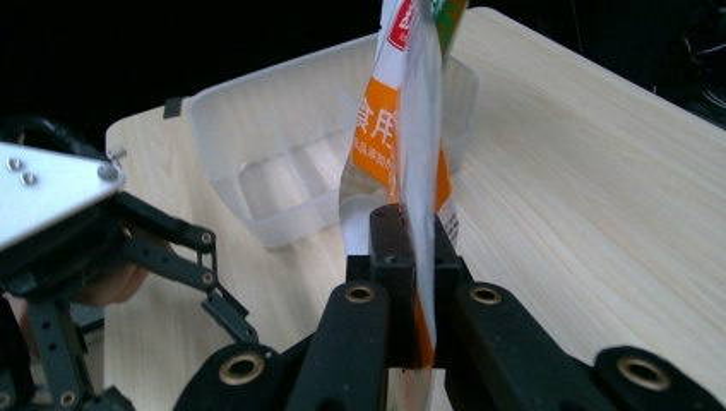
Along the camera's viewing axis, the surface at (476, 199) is 348 millimetres out.
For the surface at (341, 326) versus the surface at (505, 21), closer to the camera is the surface at (341, 326).
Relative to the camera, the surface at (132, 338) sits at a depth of 290 millimetres.
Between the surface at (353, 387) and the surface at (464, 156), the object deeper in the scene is the surface at (464, 156).
